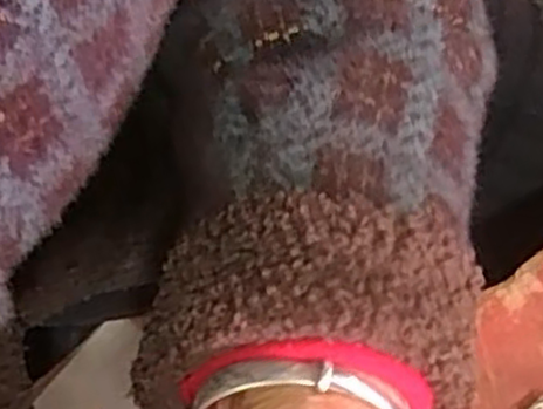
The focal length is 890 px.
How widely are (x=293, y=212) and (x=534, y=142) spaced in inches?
6.48

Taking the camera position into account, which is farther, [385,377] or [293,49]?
[293,49]

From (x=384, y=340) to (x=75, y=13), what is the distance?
0.109m

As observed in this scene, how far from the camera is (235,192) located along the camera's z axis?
0.821 feet

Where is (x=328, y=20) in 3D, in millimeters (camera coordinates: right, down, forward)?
(18, -57, 275)

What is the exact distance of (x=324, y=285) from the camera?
8.48 inches

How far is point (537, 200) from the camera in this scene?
1.170 ft

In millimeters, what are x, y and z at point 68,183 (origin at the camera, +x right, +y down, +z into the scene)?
(-57, -6, 254)

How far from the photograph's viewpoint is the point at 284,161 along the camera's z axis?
24.7cm

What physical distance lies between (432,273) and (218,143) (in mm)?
77

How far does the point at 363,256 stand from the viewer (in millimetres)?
223

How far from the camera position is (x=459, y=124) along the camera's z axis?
274 mm

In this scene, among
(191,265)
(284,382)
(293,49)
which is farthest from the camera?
(293,49)

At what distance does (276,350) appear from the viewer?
0.215 meters

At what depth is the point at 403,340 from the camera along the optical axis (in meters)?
0.214

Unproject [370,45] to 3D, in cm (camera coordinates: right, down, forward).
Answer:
(3.0, -4.8, 26.6)

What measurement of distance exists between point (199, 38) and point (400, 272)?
0.398 ft

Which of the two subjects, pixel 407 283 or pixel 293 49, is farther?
pixel 293 49

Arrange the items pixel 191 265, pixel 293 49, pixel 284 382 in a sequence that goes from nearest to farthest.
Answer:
pixel 284 382 → pixel 191 265 → pixel 293 49

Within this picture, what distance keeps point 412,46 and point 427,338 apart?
97 millimetres

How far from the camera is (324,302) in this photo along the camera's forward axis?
21.2cm

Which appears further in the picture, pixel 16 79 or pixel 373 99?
pixel 373 99
